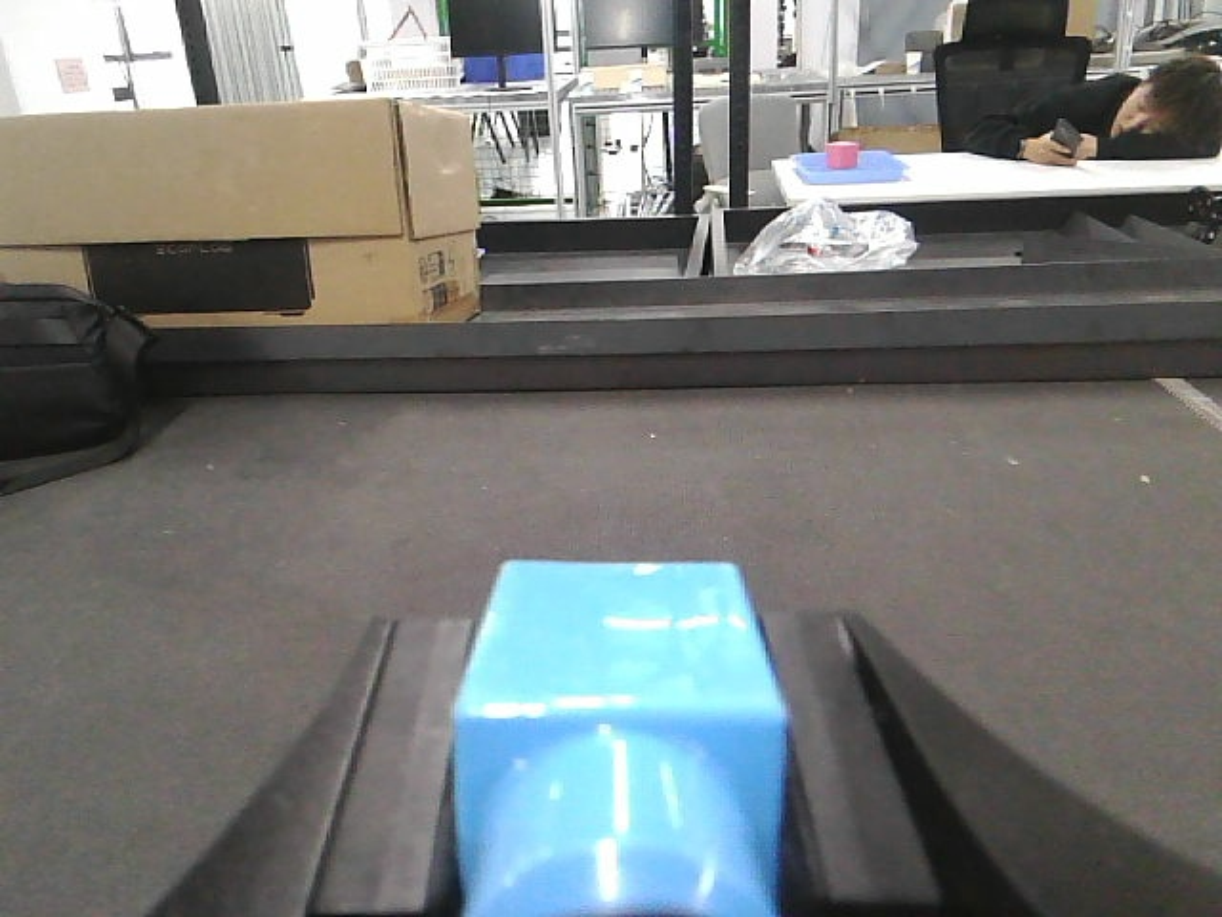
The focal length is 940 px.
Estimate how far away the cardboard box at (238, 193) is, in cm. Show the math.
Physical size: about 21.4 cm
Endpoints: (238, 105), (240, 323)
Size in the image = sqrt((240 - 238)^2 + (323 - 105)^2) = 218 px
Distance = focal length * physical size / size in the image = 940 * 21.4 / 218 = 92.3 cm
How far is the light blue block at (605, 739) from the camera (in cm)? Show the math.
Physical size: about 2.9 cm
Endpoints: (455, 739), (785, 739)
Size in the image = 785 - 455 = 330 px
Distance = focal length * physical size / size in the image = 940 * 2.9 / 330 = 8.3 cm
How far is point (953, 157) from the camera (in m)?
2.248
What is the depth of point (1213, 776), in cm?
45.9
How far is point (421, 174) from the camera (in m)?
0.956
